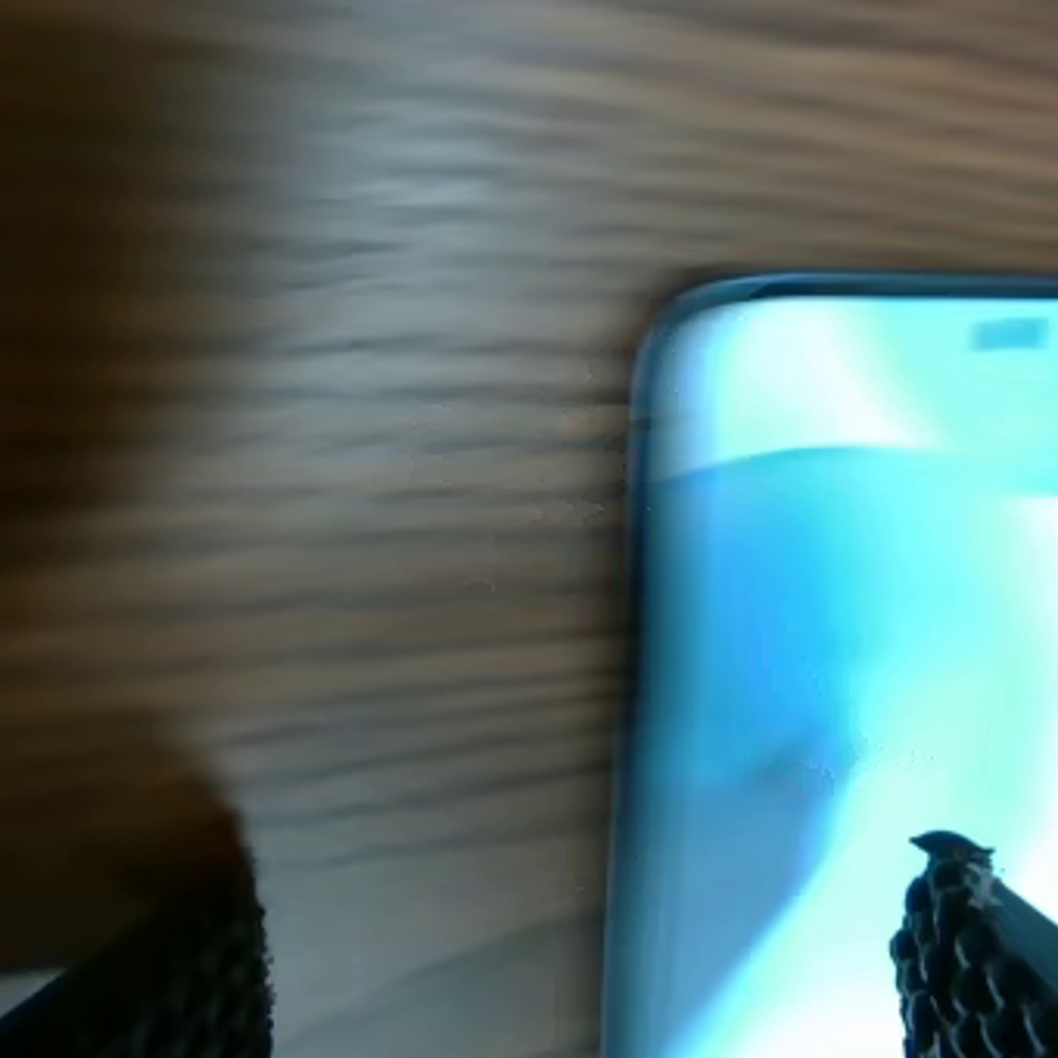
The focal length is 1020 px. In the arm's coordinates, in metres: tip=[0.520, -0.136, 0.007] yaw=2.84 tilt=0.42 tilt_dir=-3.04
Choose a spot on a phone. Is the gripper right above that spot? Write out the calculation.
Phone: at (941, 455)
Where the gripper would land: (498, 846)
Error right in the picture ≈ 0.048 m
Error up in the picture ≈ 0.039 m
Picture right, in the arm's axes = (cos(yaw), sin(yaw)) = (cos(2.84), sin(2.84)) = (-0.955, 0.297)
Picture up, in the arm's axes = (-sin(yaw), cos(yaw)) = (-0.297, -0.955)
Move = error right × picture right + error up × picture up = 0.048 × (-0.955, 0.297) + 0.039 × (-0.297, -0.955) = (-0.057, -0.023) m
Target = tip + move = (0.520, -0.136) + (-0.057, -0.023) = (0.463, -0.159) m
Length of the move = √((-0.057)² + (-0.023)²) = 0.061 m
Lined up (within 0.02 m)? 0.061 ≥ 0.02, so no
